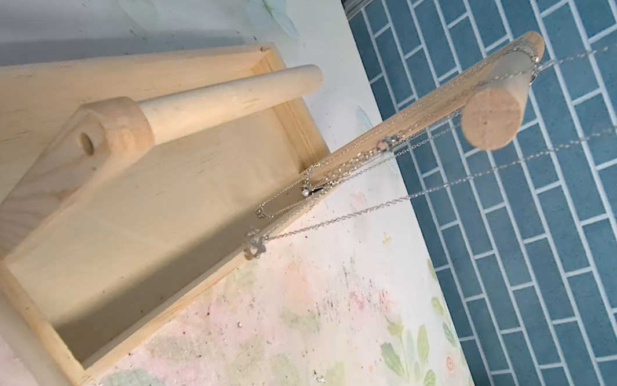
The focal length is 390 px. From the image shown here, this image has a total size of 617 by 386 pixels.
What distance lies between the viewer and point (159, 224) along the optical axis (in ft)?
0.972

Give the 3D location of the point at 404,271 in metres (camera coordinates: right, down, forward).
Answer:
(0.138, 0.106, 0.533)

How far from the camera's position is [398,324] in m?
0.478

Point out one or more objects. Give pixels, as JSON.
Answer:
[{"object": "necklace", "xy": [333, 222]}]

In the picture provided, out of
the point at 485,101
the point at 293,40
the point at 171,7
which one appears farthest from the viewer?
the point at 293,40

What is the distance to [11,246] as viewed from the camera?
0.186m

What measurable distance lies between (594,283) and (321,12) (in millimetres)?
546

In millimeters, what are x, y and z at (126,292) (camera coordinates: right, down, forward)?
(-115, 62, 264)

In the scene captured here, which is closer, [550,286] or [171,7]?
[171,7]

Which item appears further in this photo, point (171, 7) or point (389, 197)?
point (389, 197)

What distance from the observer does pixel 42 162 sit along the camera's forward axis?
0.492 feet

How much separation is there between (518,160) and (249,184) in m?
0.424

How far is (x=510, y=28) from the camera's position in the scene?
0.563 meters

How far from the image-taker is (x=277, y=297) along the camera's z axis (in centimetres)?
35.1

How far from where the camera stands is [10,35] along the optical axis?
277mm

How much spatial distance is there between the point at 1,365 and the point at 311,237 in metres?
0.259

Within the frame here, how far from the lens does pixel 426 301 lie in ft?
1.806

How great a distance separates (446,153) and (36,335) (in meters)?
0.584
